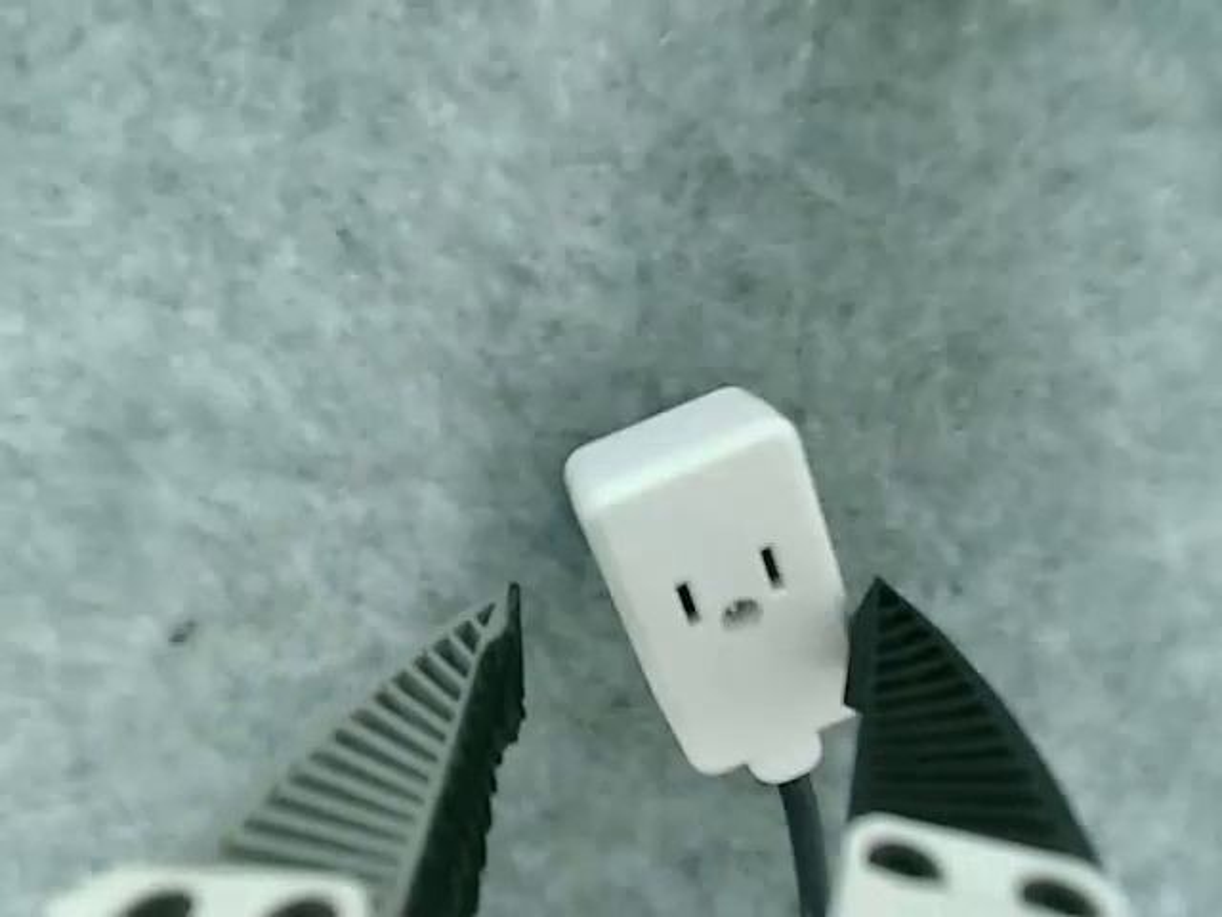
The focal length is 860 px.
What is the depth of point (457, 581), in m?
0.13
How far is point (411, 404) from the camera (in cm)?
12.3
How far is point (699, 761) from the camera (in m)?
0.12
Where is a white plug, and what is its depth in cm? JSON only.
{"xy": [694, 501], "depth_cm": 10.6}
